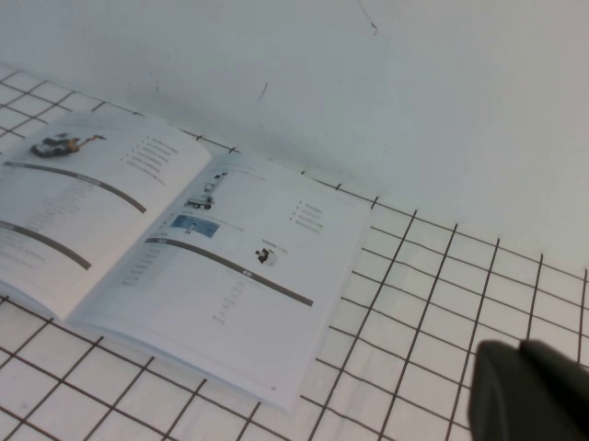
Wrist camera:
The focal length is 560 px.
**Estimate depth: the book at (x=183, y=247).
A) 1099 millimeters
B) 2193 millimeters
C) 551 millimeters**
C) 551 millimeters

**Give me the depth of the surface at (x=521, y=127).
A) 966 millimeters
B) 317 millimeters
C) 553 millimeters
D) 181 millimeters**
C) 553 millimeters

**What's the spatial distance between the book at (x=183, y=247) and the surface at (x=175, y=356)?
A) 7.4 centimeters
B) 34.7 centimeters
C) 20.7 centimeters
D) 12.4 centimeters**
D) 12.4 centimeters

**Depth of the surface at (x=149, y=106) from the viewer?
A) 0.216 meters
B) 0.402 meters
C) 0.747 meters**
C) 0.747 meters

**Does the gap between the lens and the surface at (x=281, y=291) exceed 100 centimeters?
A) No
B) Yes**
A) No

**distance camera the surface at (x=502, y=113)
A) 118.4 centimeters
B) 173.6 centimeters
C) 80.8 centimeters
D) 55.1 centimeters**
D) 55.1 centimeters

